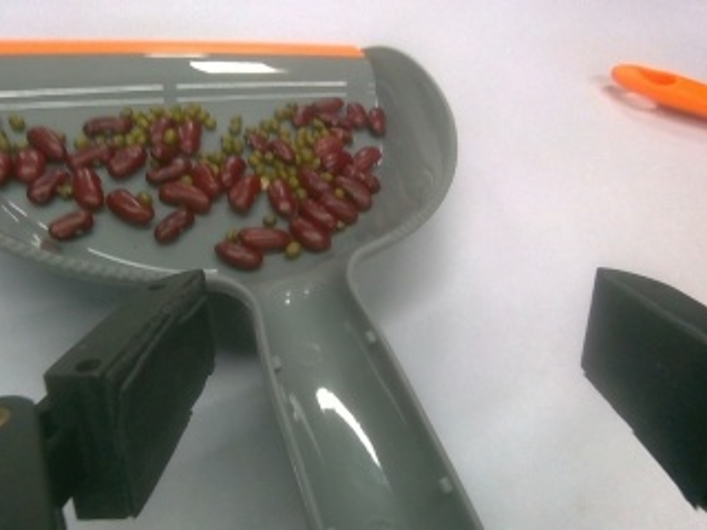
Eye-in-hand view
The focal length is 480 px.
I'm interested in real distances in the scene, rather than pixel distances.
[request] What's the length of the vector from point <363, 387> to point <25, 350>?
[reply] 8.9 cm
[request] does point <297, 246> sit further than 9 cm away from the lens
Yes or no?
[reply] yes
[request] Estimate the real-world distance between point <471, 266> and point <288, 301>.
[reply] 8.6 cm
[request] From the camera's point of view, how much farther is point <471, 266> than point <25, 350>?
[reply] 5.5 cm
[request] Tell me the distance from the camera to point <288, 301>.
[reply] 11.7 cm
